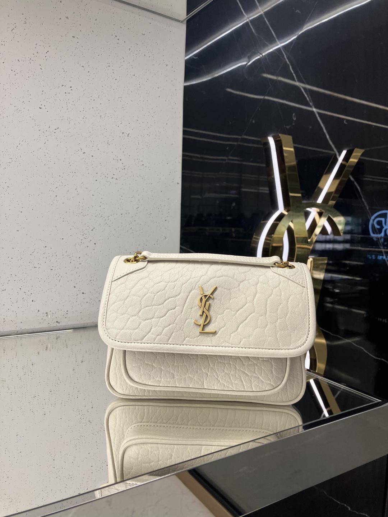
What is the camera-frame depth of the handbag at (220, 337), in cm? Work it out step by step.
Opposite edges: (98, 327), (316, 327)
True size across the view ≈ 31.1 cm
Apparent size = 316 - 98 = 218 px
Focal length ≈ 420 px
Depth = focal length * true size / apparent size = 420 * 31.1 / 218 = 59.9 cm
